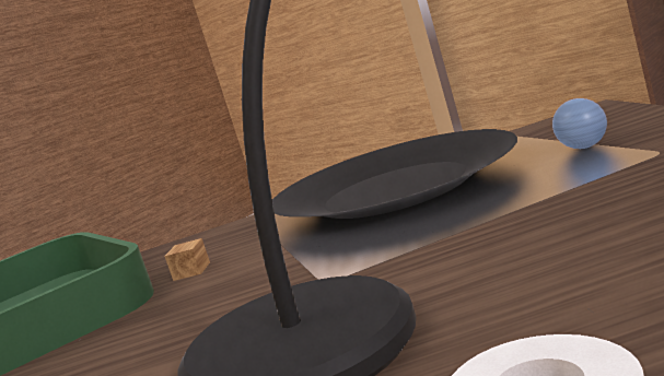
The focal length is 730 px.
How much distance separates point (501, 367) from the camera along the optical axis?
0.947ft

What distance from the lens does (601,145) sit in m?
0.626

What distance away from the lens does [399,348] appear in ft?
1.176

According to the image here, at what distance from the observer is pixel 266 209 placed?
379mm

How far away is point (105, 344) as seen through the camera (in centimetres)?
50.5

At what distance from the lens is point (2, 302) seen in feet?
2.314

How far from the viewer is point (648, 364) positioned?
0.980 feet

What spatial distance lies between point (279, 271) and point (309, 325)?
3.2 cm

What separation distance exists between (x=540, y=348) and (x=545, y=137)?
0.454 metres

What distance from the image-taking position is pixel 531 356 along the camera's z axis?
291mm

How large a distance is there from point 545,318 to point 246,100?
0.182 meters

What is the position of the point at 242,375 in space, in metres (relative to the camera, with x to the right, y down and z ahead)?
(-0.043, 0.090, 0.350)

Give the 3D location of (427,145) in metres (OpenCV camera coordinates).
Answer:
(0.099, -0.044, 0.765)

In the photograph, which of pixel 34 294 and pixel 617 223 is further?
pixel 34 294

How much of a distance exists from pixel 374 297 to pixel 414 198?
208 millimetres
